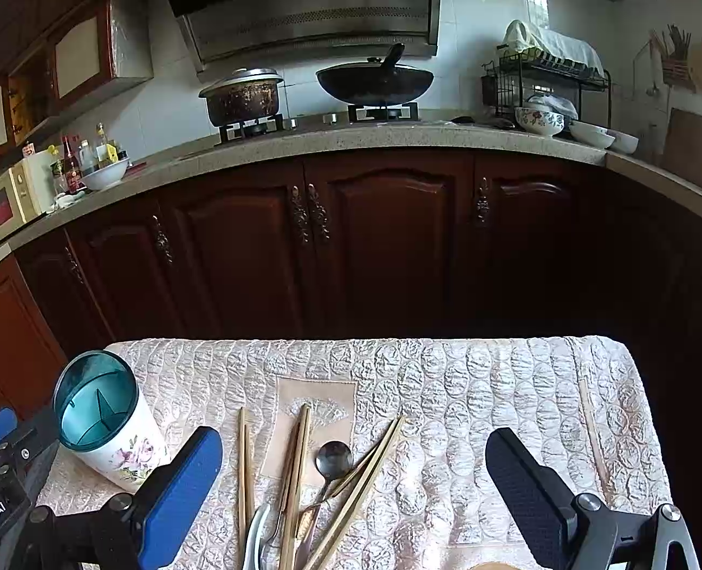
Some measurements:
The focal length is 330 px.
the metal spoon at (333, 461) to the black wok at (376, 84) dist (inches): 33.8
measured depth of the quilted table cover at (481, 388) (inches): 14.0
dist the lidded pot at (242, 96) to the speckled stone counter at (400, 136) (inches): 18.2
larger camera distance the black wok at (376, 84) or the spot at (459, 425): black wok at (376, 84)
measured distance the spot at (175, 513) to the teal-rimmed utensil holder at (99, 415) (inches): 14.1
